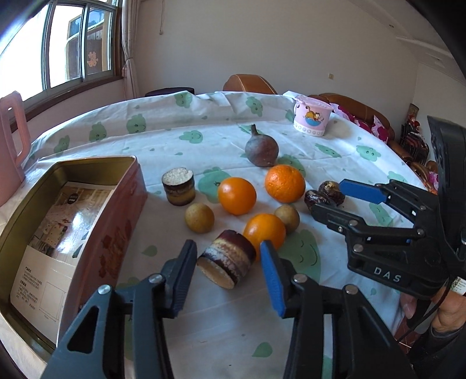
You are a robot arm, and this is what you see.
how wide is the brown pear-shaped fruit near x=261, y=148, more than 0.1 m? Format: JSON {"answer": false}
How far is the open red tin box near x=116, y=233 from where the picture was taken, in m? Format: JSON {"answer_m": 0.121}
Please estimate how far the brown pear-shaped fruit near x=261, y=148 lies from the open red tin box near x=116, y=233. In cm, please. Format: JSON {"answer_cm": 19.3}
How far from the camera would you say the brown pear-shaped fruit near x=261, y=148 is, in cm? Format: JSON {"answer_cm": 22.4}
